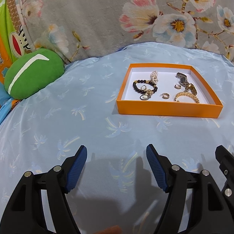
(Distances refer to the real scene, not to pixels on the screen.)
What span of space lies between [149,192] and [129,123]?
0.376 ft

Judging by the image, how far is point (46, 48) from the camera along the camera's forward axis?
46.5 centimetres

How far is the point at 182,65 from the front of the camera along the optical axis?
27.8 cm

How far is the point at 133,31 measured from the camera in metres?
0.38

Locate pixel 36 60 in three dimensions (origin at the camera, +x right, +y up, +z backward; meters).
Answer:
(-0.404, 0.284, -0.394)

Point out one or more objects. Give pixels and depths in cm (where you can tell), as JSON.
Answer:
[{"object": "shallow orange box", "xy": [169, 109], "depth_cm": 17.1}, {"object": "gold chain bracelet", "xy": [187, 94]}, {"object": "pale blue cloth", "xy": [83, 126], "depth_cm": 19.9}, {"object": "grey floral fabric", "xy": [134, 27], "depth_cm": 36.1}, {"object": "silver ring", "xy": [144, 97]}, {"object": "wristwatch", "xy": [186, 83], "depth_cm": 23.3}]

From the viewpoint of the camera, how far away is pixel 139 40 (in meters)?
0.41

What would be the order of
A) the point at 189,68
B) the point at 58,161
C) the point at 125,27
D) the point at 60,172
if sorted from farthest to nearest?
the point at 125,27
the point at 189,68
the point at 58,161
the point at 60,172

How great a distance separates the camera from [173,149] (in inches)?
5.34

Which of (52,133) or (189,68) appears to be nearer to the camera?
(52,133)

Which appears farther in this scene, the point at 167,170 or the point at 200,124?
the point at 200,124

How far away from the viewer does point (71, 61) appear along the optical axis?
1.684ft

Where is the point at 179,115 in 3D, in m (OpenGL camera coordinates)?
(0.109, 0.004, -0.173)

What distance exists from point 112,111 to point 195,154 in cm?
16.5

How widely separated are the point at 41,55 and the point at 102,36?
33.7cm

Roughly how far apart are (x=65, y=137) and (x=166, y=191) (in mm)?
182

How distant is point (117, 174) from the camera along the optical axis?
126 mm

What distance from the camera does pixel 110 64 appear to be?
39.7 cm
